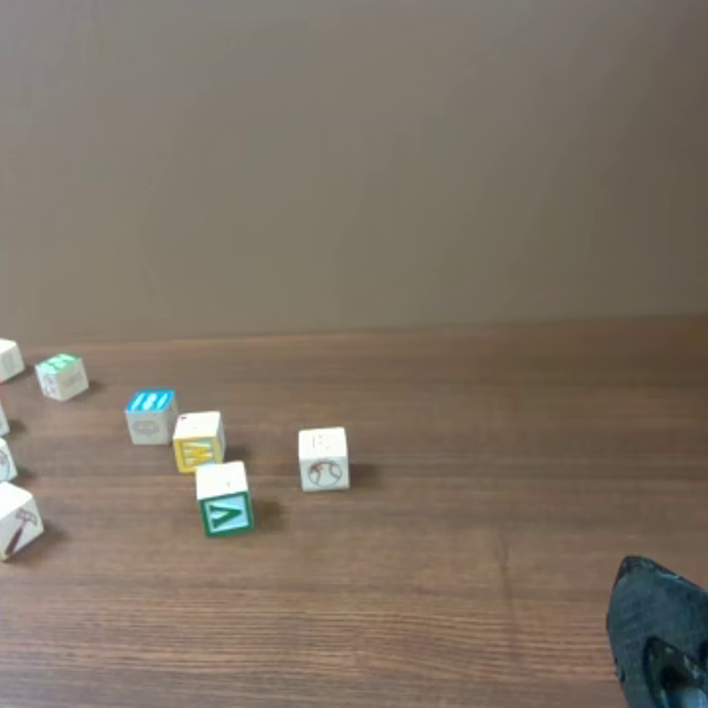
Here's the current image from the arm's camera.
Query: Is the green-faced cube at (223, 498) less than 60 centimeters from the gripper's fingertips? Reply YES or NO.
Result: YES
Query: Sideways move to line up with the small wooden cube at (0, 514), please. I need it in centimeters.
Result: left: 17.6
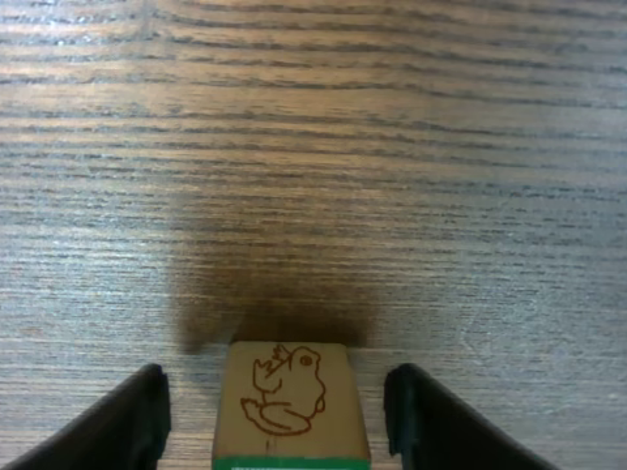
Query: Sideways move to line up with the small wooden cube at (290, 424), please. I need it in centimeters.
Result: right: 0.2
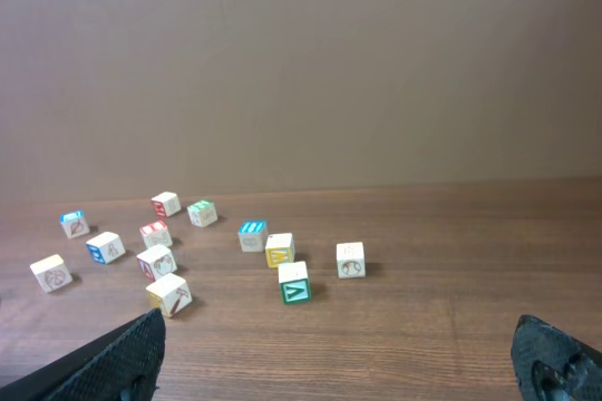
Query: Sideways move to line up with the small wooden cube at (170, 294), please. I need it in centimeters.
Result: left: 17.4
